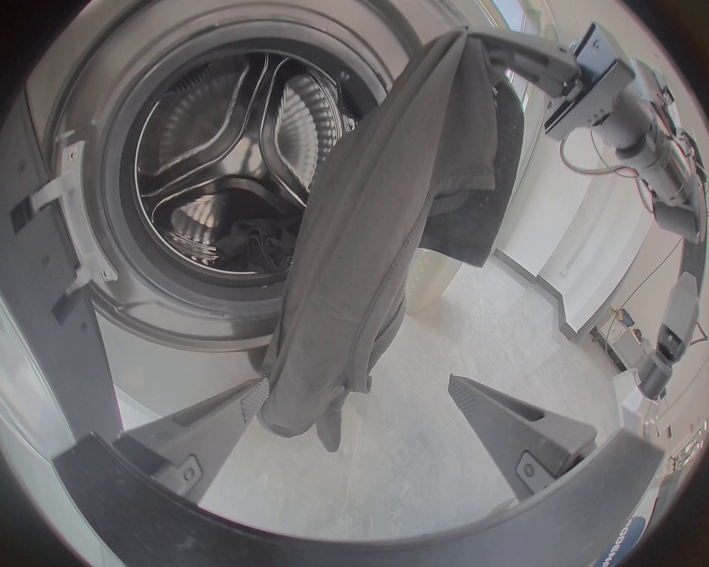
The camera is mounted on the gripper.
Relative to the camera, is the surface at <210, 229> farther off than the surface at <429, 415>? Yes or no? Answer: No
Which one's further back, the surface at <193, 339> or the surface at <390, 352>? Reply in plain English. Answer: I think the surface at <390, 352>.
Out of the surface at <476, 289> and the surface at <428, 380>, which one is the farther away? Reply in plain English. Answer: The surface at <476, 289> is deeper.
